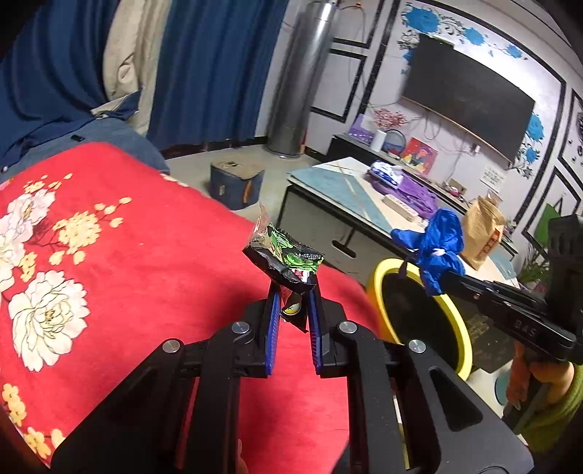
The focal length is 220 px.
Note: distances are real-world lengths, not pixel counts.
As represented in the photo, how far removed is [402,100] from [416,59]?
0.47 m

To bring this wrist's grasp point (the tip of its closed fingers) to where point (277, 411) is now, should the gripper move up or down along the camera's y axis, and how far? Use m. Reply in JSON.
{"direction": "down", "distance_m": 0.093}

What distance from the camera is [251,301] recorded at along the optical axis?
0.20 metres

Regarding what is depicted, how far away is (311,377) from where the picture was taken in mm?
151

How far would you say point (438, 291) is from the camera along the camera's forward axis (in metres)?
0.16

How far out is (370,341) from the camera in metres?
0.07

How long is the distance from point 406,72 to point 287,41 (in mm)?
1237

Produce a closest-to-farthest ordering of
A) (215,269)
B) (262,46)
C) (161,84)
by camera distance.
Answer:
(215,269), (161,84), (262,46)

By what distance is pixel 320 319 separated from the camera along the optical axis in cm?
8.3

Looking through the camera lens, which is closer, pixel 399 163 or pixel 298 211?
pixel 298 211

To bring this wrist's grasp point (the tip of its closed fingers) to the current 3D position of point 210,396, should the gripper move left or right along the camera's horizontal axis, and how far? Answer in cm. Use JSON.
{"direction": "left", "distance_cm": 2.2}

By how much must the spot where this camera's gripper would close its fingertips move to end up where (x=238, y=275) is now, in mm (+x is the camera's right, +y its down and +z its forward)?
(-53, 9, 89)

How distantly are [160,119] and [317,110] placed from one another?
5.356 feet

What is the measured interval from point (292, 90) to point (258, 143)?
72.8cm

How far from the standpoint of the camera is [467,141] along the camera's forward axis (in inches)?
56.66

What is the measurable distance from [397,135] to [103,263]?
226.7 cm

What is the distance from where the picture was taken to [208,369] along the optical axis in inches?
2.20

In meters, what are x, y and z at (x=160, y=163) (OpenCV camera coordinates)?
(-0.526, -0.276, 0.763)

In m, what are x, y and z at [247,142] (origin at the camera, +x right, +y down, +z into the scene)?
(-0.467, -0.964, 2.256)

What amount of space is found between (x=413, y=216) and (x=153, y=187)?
86.9 cm

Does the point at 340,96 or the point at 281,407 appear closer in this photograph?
the point at 281,407

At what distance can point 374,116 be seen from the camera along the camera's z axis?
188.1 cm

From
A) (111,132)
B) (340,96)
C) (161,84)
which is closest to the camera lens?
(111,132)

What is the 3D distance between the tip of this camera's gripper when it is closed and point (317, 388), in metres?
0.09

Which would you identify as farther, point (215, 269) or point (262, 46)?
point (262, 46)

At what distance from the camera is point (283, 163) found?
2.15m

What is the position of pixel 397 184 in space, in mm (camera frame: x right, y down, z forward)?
(499, -221, 953)
